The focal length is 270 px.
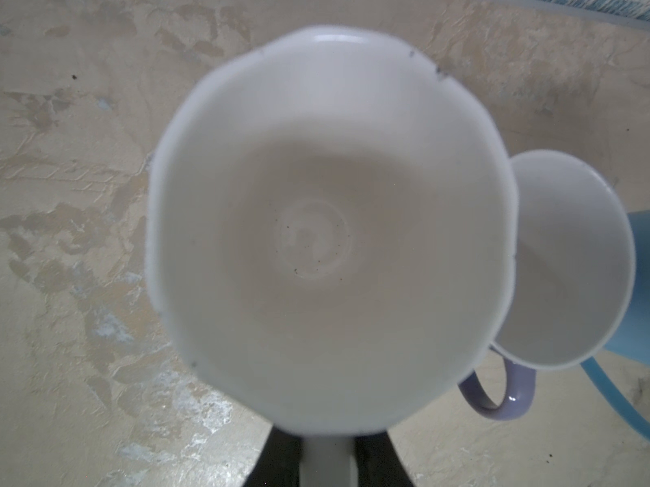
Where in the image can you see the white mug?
(330, 228)

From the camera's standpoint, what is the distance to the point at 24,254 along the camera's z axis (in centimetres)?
16.6

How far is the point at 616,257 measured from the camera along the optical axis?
125mm

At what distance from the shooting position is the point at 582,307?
0.131m

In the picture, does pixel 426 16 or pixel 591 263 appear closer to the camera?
pixel 591 263

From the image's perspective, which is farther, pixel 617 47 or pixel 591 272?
pixel 617 47

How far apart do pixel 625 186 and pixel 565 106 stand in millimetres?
81

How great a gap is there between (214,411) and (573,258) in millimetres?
224

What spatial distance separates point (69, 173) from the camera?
0.171 metres

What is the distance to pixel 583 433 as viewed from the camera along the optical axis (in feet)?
0.704

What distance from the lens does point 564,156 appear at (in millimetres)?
118

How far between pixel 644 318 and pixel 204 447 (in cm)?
24.8

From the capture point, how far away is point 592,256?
0.134m

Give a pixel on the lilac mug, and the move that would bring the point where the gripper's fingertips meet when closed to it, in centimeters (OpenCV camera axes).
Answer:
(566, 261), offset (12.9, -4.0, 5.1)

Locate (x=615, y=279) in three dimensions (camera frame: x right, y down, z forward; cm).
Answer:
(13.3, 1.5, 12.5)

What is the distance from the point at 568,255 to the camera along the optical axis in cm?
14.5

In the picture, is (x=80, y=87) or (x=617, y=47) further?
(x=617, y=47)

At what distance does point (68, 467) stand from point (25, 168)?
17.1 cm

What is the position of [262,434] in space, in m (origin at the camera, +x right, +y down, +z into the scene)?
(-0.041, 0.117, 0.182)
